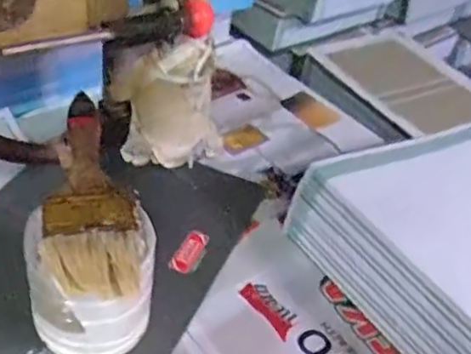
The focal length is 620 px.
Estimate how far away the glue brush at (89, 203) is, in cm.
42.8
